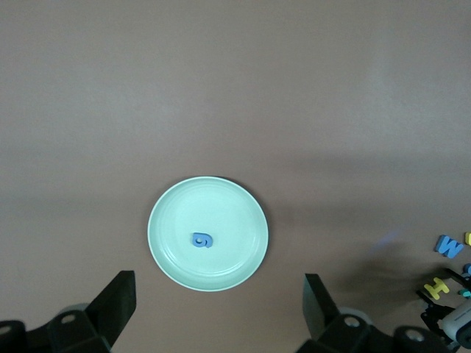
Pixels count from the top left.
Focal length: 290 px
Quick sanity check: is the green plate at 211,206 closer than 20 centimeters to the end effector tips? Write 1 for yes and 0 for no.
0

